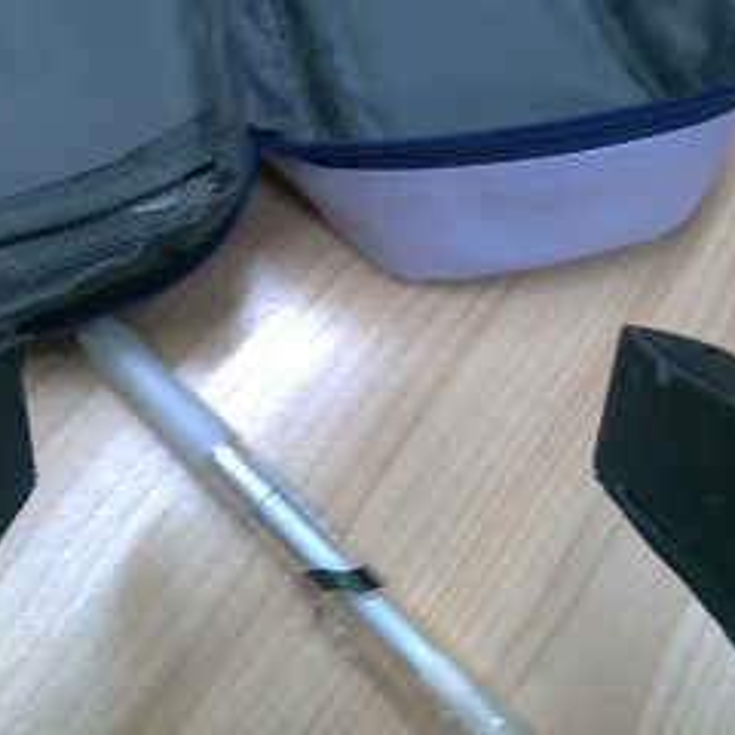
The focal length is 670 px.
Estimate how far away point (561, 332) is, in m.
0.164
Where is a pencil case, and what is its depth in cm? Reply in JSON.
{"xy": [494, 133], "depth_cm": 13.8}
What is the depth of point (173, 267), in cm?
14.3
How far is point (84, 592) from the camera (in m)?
0.137
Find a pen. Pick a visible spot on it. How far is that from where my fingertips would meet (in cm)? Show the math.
Where the fingertips would meet: pixel (329, 411), depth ≈ 11.4 cm
Pen: pixel (237, 479), depth ≈ 13.9 cm
Ahead = object depth - fingertip depth = 13.9 - 11.4 = 2.5 cm
Right of the fingertips ≈ -1.7 cm
Down from the fingertips ≈ 1.6 cm
Distance = √(ahead² + right² + down²) = √(2.5² + (-1.7)² + 1.6²) = 3.4 cm
